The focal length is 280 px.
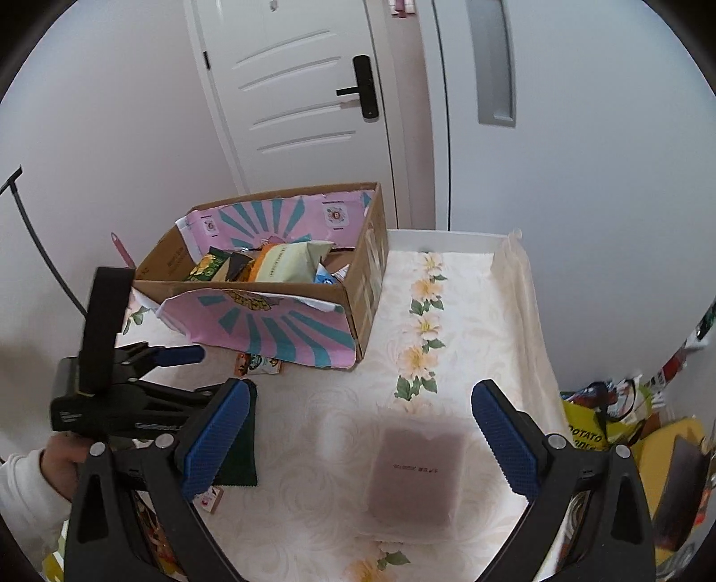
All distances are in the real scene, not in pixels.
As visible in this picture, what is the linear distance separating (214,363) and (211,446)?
0.241m

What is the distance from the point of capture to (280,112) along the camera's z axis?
923 mm

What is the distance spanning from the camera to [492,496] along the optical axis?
5.84 inches

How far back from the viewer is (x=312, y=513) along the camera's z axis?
16.3cm

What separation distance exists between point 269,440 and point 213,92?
1.404m

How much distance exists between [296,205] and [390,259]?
0.138 metres

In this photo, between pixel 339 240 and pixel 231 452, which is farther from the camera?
pixel 339 240

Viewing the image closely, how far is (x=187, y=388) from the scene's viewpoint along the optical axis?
0.260 m

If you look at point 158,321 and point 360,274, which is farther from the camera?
point 158,321

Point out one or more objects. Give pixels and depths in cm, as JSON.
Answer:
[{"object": "white door", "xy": [304, 98], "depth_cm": 86.2}, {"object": "table", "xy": [448, 314], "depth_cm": 28.0}, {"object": "small white sachet", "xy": [210, 498], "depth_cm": 16.9}, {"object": "pale pink translucent packet", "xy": [415, 474], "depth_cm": 14.9}]

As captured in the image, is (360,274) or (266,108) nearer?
(360,274)

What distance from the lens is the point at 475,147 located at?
0.257 meters

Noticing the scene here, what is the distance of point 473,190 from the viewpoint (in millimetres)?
298

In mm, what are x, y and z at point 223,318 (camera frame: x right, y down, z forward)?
(-132, 12, 248)

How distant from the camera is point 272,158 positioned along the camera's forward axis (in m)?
1.103

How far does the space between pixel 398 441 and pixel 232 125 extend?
138.9 cm

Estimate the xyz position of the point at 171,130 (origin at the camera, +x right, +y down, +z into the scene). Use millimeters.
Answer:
(-774, -722, 762)

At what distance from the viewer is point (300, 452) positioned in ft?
0.660
